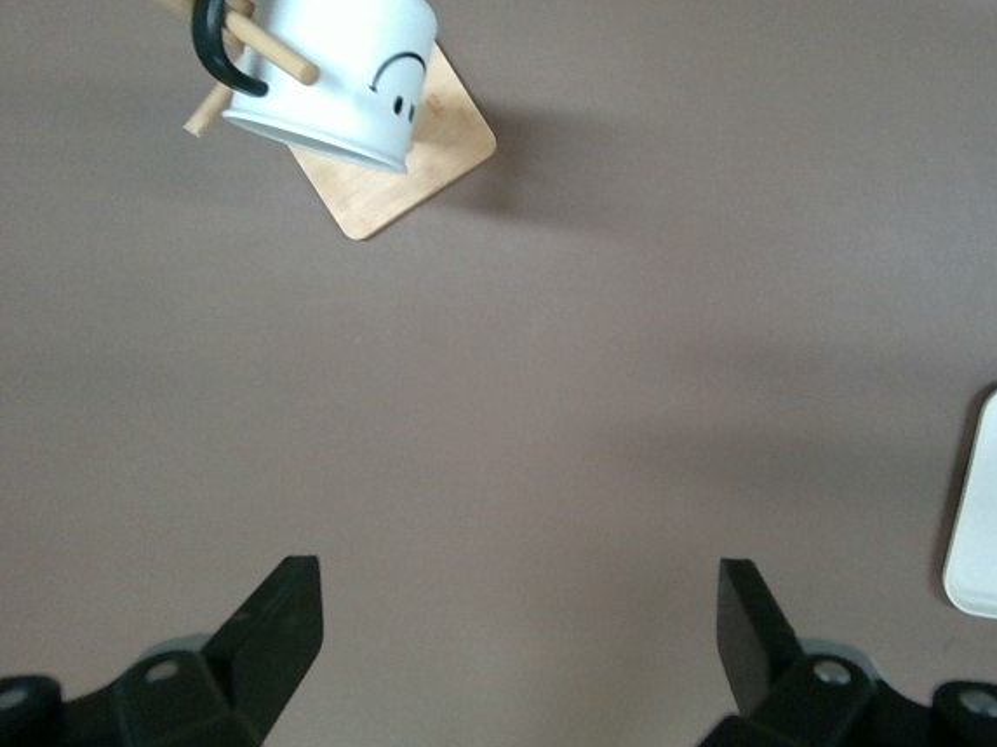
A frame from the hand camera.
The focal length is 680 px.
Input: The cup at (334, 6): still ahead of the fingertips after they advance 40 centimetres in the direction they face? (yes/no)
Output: No
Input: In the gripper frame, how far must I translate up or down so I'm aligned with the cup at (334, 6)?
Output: Up 20.4 centimetres
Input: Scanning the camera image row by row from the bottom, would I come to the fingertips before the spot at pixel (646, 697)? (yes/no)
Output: No
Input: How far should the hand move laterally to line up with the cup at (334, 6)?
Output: Left 9.6 centimetres
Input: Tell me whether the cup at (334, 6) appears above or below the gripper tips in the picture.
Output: Above
